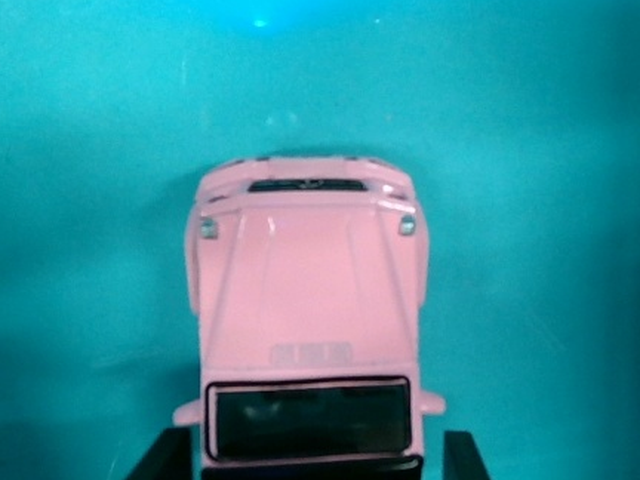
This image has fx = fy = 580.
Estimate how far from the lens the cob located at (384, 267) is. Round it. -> I don't see any cob in this image.
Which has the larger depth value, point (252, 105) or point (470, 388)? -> point (470, 388)
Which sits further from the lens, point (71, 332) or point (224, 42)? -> Point (71, 332), it's more distant.
